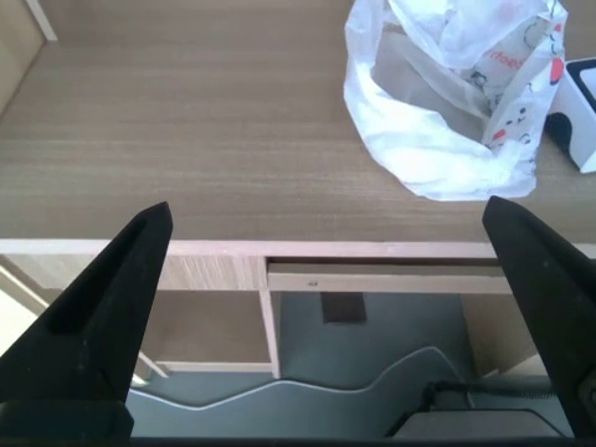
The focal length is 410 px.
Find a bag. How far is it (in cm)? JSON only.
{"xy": [455, 68], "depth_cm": 52.2}
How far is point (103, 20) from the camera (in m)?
0.592
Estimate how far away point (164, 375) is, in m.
1.003
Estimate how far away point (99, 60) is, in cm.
54.0
